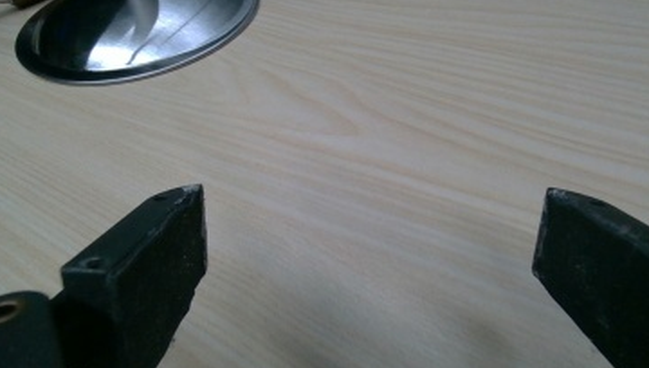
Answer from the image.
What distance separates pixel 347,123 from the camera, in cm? about 17.5 cm
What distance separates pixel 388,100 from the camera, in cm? about 18.2 cm
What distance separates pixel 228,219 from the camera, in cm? about 14.8 cm
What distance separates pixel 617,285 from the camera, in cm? about 7.0 cm
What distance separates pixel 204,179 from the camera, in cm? about 16.1 cm
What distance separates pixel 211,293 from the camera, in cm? about 13.1 cm
